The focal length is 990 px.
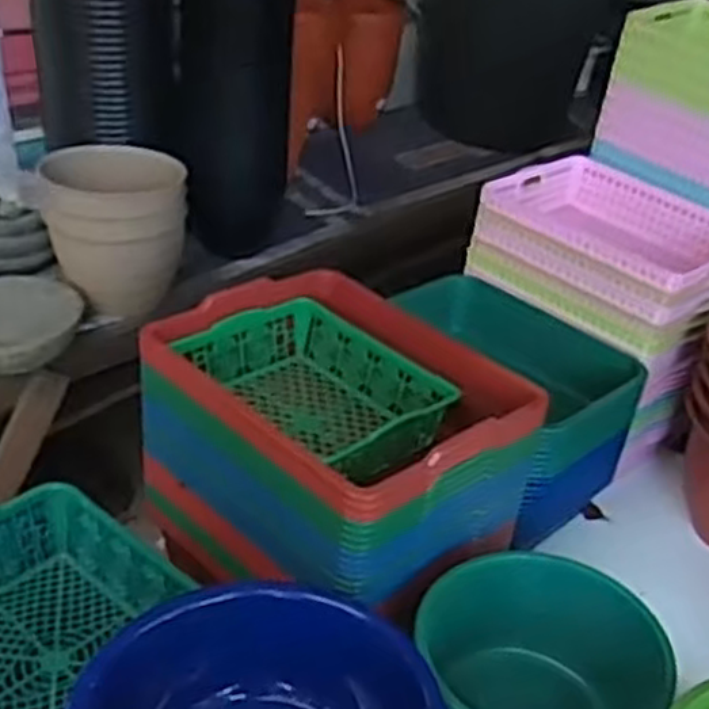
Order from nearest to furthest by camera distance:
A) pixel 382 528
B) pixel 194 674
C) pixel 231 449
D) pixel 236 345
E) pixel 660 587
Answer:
pixel 194 674
pixel 382 528
pixel 231 449
pixel 236 345
pixel 660 587

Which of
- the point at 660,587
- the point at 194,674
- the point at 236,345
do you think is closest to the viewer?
the point at 194,674

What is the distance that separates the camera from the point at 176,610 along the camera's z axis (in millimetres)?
838

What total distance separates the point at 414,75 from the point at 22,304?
51.07 inches

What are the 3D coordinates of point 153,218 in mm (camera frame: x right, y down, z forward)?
(-330, -217, 1676)

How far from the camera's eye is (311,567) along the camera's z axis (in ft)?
3.340

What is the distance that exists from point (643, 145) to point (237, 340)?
0.704 m

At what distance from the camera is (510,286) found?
1.453m

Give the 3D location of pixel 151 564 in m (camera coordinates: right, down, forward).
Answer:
(-0.235, 0.244, 1.119)

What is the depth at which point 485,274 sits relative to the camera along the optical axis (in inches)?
57.93

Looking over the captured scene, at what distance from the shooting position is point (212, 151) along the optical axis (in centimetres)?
179.9

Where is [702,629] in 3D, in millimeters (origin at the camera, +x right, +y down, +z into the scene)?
(513, 404, 1404)

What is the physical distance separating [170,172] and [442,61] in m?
1.079

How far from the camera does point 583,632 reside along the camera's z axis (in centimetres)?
100.8

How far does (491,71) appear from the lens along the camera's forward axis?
97.41 inches

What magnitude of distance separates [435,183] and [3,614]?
56.36 inches

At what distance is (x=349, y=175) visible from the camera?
2.240 meters

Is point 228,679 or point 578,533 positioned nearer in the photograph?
point 228,679

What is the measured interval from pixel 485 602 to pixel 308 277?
1.507 ft

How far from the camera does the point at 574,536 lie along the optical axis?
144.3 centimetres

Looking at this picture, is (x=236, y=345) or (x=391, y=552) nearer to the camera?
(x=391, y=552)

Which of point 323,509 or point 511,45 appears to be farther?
point 511,45

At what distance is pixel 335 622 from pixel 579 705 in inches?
13.01
